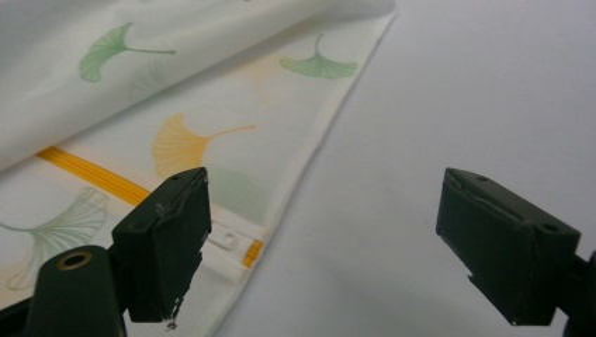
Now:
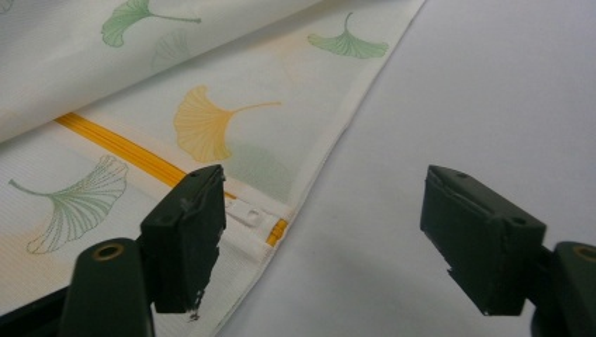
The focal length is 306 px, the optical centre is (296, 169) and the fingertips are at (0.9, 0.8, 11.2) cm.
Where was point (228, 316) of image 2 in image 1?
out of view
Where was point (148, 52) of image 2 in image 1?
[125, 84]
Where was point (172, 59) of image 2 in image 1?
[148, 90]
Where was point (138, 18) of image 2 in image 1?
[114, 53]
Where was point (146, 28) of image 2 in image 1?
[123, 62]
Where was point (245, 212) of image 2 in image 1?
[221, 236]
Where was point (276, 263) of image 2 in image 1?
[253, 284]
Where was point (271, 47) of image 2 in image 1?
[245, 72]
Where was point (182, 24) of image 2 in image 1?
[157, 56]
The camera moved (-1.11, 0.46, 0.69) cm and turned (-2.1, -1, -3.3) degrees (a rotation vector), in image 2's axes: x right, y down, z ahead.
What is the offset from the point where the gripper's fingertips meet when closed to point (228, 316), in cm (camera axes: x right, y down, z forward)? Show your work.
In image 1: out of view, so can't triangulate
Depth: about 11.8 cm
Right of the camera = (x - centre x) * depth / focal length = (228 - 296) * 11.8 / 306 = -2.6 cm
Down from the camera = (y - centre y) * depth / focal length = (316 - 169) * 11.8 / 306 = 5.7 cm
Offset = (right, down, depth) - fingertips = (-2.6, 5.7, 11.8) - (0.9, 0.8, 11.2) = (-3.5, 4.9, 0.6) cm
Between the fingers? no
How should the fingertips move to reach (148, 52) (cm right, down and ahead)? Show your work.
In image 1: (125, 84)
Lens distortion: small
Corrected for the turn = (125, 84) rotated by (2.1, 1, 3.3) degrees = (136, 63)
Shift in x = 136 - 148 = -12 px
Pixels from centre = 136 - 296 = -160 px
Depth = (focal length * move right - pixels from centre * move ahead) / shift = (306 * (-1.11) - (-160) * 0.69) / (-12) = (-339.66 - (-110.4)) / (-12) = -229.26 / (-12) = 19.1 cm
Right of the camera = (x - centre x) * depth / focal length = (148 - 296) * 19.1 / 306 = -9.2 cm
Down from the camera = (y - centre y) * depth / focal length = (52 - 169) * 19.1 / 306 = -7.3 cm
Offset = (right, down, depth) - fingertips = (-9.2, -7.3, 19.1) - (0.9, 0.8, 11.2) = (-10.1, -8.1, 7.9) cm
Between the fingers? no
